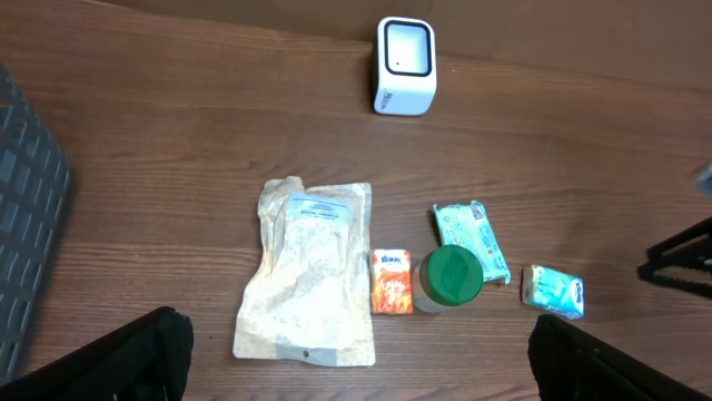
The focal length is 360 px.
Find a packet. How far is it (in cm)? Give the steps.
Position in the image: (392, 296)
Edge pixels: (390, 249), (392, 313)
Size in the image = √((392 - 390)² + (313 - 249)²) = 64 px
Actual size ≈ 7.5 cm
Depth = focal length · actual size / size in the image = 360 · 7.5 / 64 = 42.2 cm
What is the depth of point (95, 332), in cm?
38.0
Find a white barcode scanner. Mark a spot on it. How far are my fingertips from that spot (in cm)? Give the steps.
Where the fingertips would meet: at (353, 329), depth ≈ 9.5 cm
White barcode scanner: at (404, 77), depth ≈ 52.1 cm
Forward = object depth - fingertip depth = 52.1 - 9.5 = 42.6 cm
Right of the fingertips ≈ 6.9 cm
Down from the fingertips ≈ -21.3 cm
Straight-line distance = √(forward² + right² + down²) = √(42.6² + 6.9² + (-21.3)²) = 48.1 cm
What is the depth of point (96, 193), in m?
0.44
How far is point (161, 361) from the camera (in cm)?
8.6
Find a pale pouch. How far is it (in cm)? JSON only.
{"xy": [305, 313], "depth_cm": 40.3}
